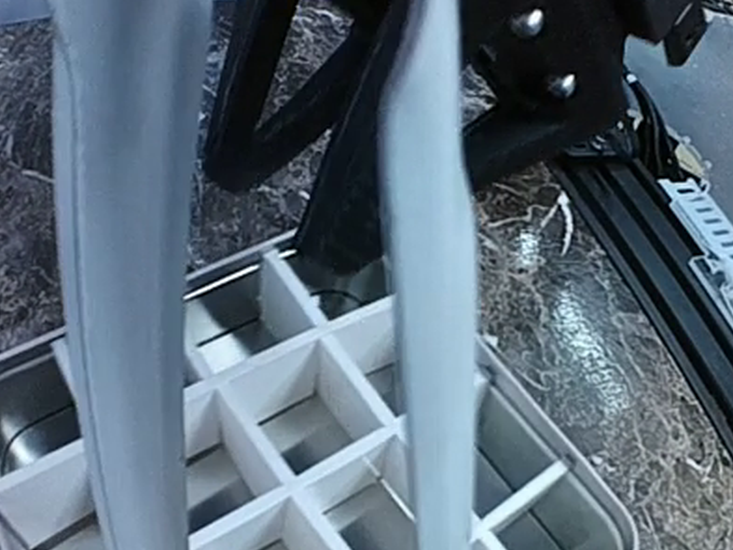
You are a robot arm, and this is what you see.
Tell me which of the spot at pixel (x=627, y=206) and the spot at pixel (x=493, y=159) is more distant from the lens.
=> The spot at pixel (x=627, y=206).
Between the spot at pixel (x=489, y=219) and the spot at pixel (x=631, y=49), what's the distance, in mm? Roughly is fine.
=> 326 mm.
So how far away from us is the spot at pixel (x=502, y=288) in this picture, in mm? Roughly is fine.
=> 333 mm.
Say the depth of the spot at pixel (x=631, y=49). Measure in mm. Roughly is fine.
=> 561 mm.
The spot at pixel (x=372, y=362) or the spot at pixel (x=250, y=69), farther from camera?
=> The spot at pixel (x=372, y=362).
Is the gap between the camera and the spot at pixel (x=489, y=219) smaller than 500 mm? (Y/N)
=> Y.
